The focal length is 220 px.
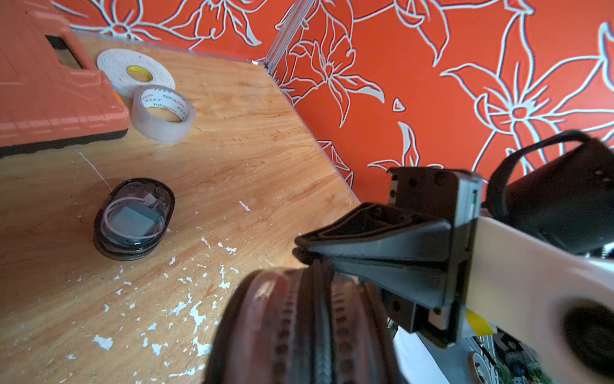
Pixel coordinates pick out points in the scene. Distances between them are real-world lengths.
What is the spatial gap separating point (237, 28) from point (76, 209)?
23.69 inches

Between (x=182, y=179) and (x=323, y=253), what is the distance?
375mm

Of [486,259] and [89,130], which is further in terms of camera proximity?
[89,130]

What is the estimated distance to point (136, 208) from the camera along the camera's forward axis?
0.997 ft

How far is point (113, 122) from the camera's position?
0.326 metres

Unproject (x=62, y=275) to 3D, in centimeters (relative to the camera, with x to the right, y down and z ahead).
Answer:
(-27.8, 8.9, 25.8)

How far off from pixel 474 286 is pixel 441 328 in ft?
0.105

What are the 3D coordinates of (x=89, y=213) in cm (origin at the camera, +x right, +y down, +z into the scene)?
(-29.0, 2.6, 29.8)

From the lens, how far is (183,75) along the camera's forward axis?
1.706ft

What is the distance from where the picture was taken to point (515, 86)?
1.644 feet

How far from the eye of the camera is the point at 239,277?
0.377 meters

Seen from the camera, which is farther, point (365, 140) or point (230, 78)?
point (365, 140)

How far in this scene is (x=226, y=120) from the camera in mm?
536

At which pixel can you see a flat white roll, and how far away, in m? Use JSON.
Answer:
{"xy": [110, 62], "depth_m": 0.408}

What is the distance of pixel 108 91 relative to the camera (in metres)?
0.331

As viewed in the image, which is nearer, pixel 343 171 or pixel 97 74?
pixel 97 74

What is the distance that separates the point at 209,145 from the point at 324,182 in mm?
333

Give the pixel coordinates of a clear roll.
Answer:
[155,127]

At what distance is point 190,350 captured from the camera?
0.295 meters
